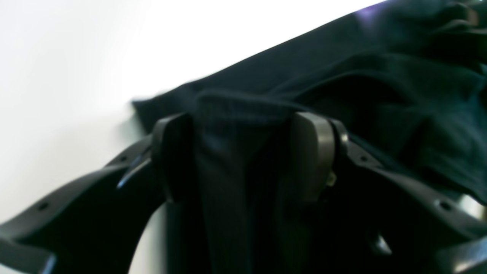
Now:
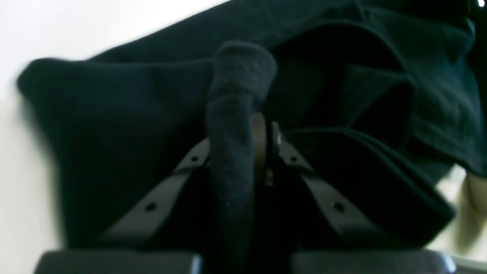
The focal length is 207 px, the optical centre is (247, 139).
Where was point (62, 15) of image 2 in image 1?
[164, 61]
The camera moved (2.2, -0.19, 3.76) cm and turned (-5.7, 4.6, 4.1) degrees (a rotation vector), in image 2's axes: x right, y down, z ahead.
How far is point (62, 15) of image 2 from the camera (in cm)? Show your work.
Same point in image 1: (164, 61)
Lens distortion: small
With the camera's turn undone = (164, 61) rotated by (5.7, -4.6, -4.1) degrees = (133, 40)
Shift in x = 133 - 62 = 71 px
Pixels from centre = 133 - 247 = -114 px
Depth = (focal length * move right - pixels from centre * move ahead) / shift = (207 * 2.2 - (-114) * 3.76) / 71 = (455.4 - (-428.64)) / 71 = 884.04 / 71 = 12.5 cm
